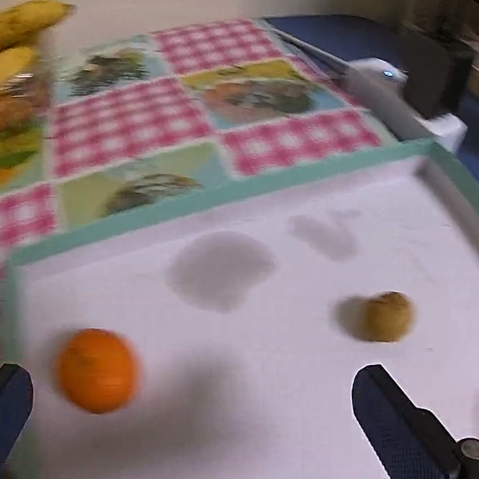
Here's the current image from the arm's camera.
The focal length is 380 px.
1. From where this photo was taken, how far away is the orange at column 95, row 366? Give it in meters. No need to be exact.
approx. 0.15 meters
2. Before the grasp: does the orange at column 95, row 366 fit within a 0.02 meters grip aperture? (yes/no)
no
